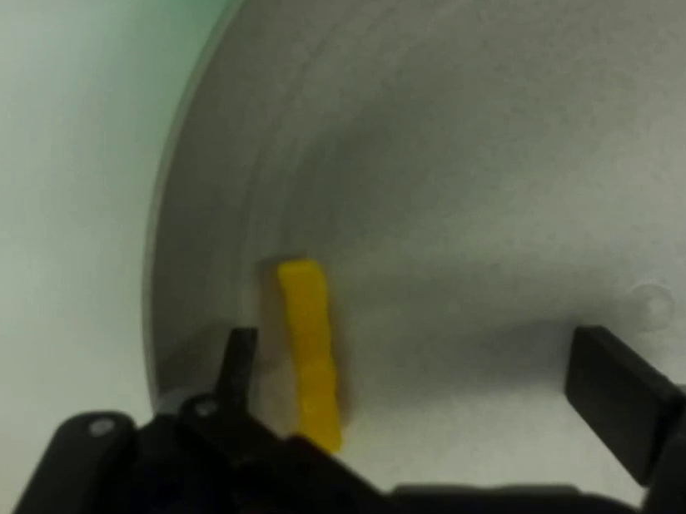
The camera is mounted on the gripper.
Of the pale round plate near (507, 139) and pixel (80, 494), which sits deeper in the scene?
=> The pale round plate near (507, 139)
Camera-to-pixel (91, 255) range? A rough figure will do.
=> 18 centimeters
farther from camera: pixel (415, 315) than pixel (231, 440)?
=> Yep
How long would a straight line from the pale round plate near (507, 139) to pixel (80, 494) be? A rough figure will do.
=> 13 centimeters
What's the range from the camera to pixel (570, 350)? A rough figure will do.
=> 17 centimeters
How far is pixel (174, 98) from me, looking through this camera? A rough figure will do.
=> 17 centimeters
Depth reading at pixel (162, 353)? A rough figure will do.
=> 17 centimeters
